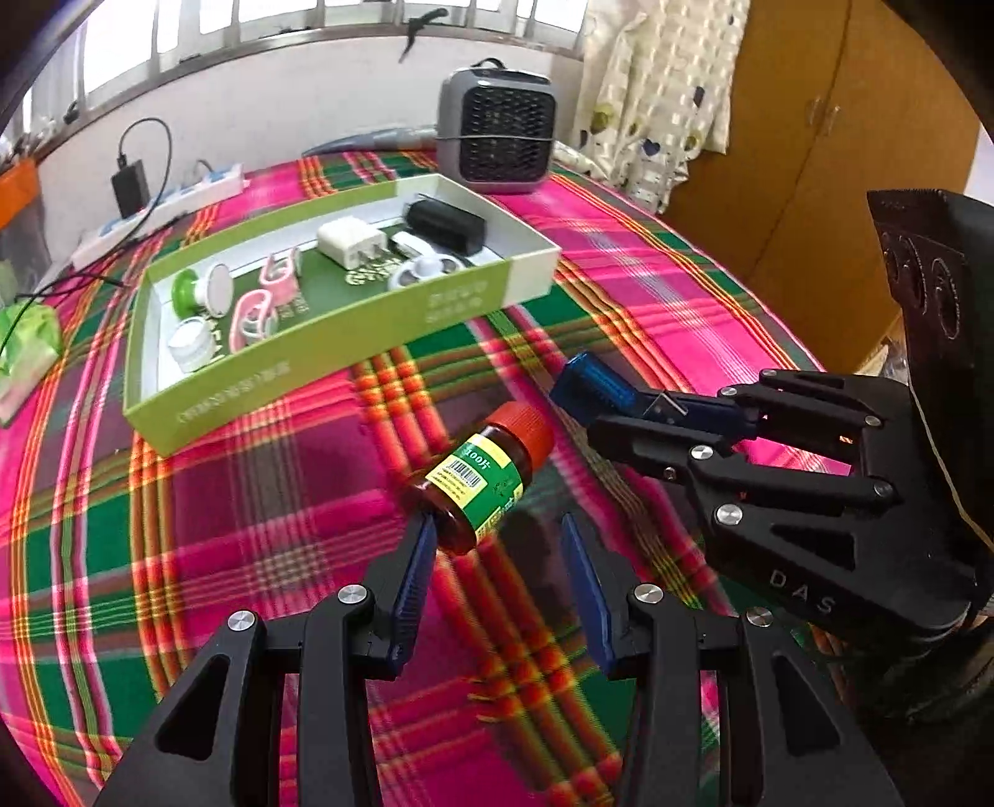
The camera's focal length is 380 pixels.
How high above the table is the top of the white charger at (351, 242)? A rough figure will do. 2 centimetres
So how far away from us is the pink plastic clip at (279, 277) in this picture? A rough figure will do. 19 centimetres
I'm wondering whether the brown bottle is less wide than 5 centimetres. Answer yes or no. Yes
